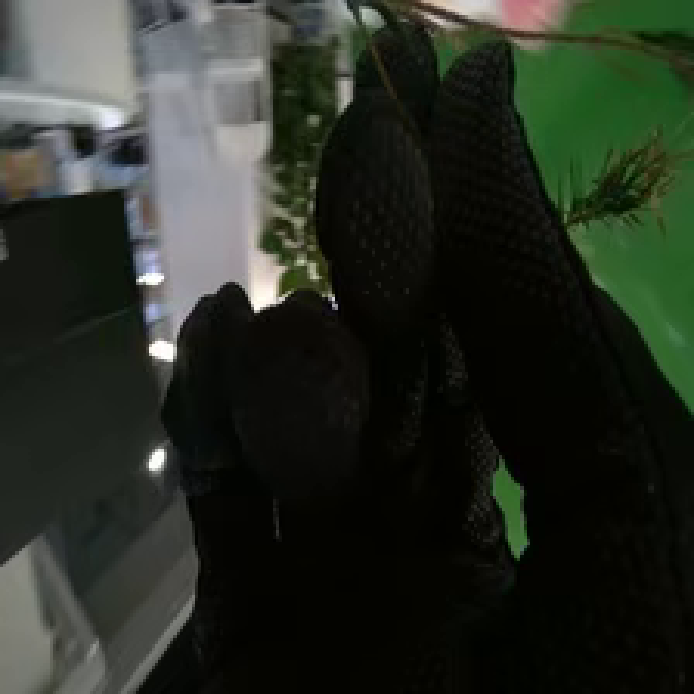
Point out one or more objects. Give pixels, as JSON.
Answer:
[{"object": "green sprig", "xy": [627, 184]}]

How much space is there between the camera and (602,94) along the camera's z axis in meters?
1.092

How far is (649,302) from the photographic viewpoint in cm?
107.8

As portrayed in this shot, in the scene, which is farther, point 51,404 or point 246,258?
point 246,258

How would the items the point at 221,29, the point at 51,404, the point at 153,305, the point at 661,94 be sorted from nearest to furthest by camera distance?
the point at 51,404, the point at 661,94, the point at 221,29, the point at 153,305

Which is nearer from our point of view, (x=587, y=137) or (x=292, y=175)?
(x=587, y=137)

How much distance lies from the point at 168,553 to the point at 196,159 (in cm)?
202.0

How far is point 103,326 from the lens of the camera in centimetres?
78.8

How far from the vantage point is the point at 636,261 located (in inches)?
42.48

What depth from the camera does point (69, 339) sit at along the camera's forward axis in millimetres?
732

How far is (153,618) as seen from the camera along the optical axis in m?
2.799

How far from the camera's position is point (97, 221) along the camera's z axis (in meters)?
0.776

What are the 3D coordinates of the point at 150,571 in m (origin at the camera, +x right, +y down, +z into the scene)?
(-1.787, 1.141, 3.101)

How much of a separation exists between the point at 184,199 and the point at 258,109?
98.1 cm

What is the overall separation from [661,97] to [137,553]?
13.059ft

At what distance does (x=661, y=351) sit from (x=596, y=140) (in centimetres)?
42.3

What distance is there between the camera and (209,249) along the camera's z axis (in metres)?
3.178

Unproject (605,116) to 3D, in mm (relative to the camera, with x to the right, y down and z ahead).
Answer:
(808, -407, 1097)
